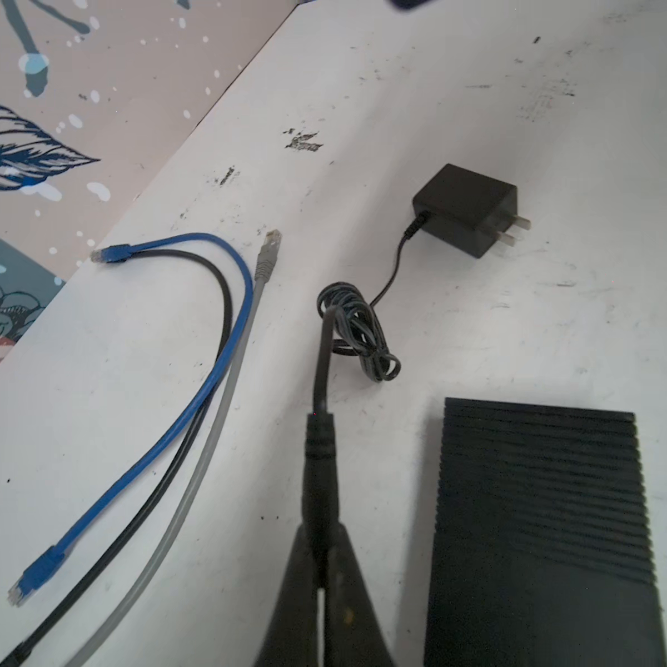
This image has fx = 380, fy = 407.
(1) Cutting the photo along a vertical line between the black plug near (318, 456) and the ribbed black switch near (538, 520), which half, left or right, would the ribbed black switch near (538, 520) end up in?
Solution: right
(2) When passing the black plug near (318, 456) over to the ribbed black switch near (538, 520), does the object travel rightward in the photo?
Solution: yes
